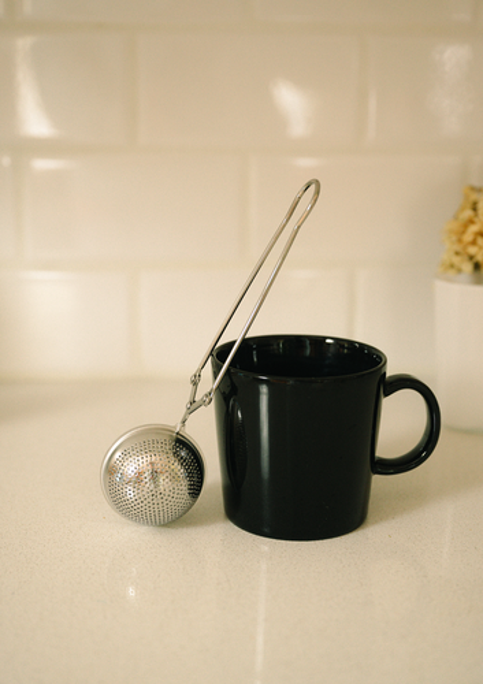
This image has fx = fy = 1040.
I need to know which of the metal loop located at 262,298 and the dried floral arrangement located at 464,235 is farther from the camera.
=> dried floral arrangement
length the metal loop located at 262,298 please
I need it in centimetres. A rough figure will do.
=> 14
how wide would u say the black coffee mug located at 305,434 is
I need it in centimetres. A rough figure will do.
=> 9
